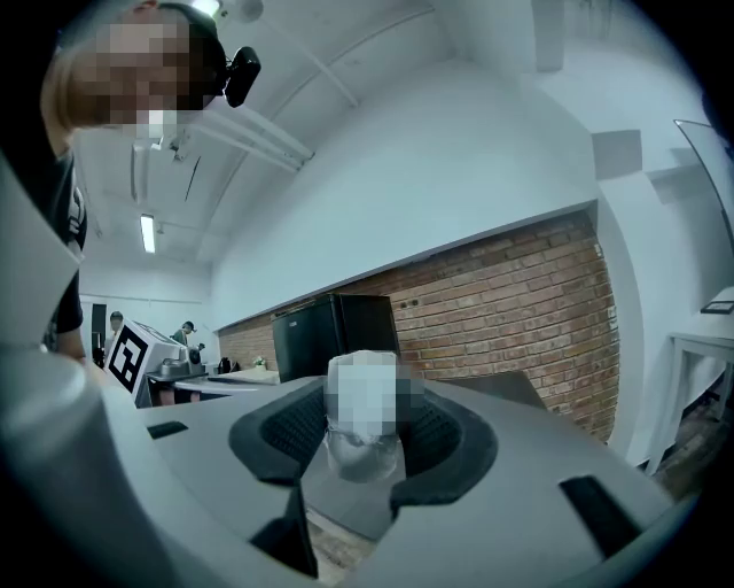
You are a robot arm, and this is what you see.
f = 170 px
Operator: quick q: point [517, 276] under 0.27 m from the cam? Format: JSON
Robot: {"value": false}
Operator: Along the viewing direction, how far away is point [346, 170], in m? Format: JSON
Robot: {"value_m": 1.156}
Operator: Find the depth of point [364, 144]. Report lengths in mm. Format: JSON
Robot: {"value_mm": 1094}
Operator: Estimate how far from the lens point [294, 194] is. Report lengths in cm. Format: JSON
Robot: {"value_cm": 151.3}
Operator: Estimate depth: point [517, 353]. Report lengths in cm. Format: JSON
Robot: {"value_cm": 63.1}
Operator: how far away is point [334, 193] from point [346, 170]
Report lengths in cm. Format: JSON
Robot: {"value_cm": 20.3}
